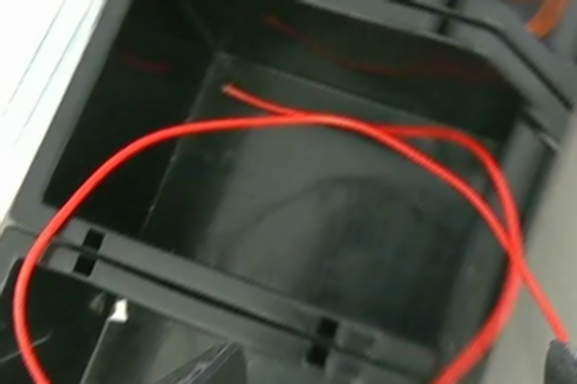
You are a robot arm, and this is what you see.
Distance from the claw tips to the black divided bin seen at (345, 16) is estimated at fourteen centimetres.
